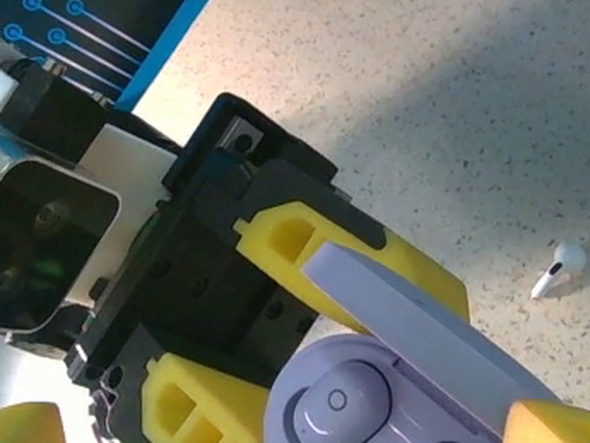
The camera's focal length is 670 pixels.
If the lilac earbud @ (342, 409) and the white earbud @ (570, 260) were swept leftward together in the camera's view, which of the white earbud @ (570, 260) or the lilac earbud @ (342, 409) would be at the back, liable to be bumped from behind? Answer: the white earbud
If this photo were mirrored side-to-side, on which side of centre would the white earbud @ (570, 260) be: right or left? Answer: left
